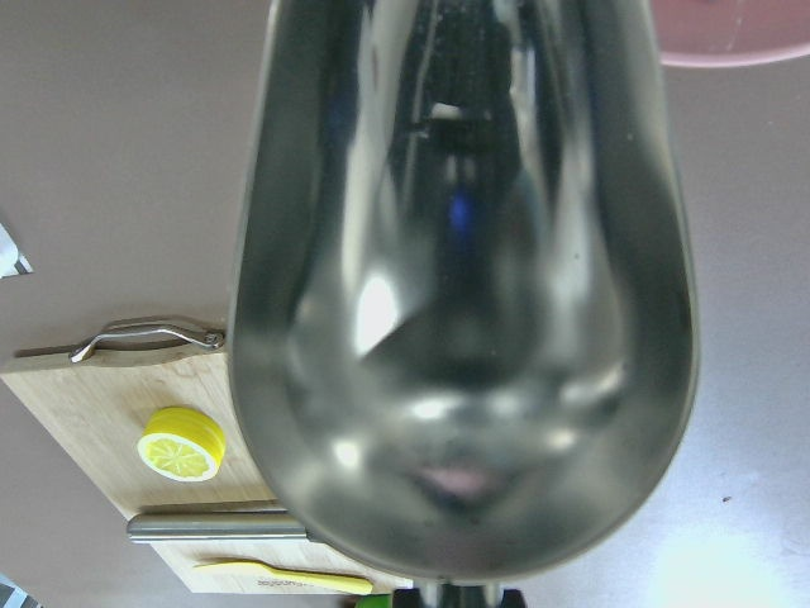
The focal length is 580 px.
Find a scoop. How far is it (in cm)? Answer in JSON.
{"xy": [462, 322], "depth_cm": 10.6}
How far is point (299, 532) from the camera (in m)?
0.467
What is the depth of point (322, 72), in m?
0.126
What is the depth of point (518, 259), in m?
0.112
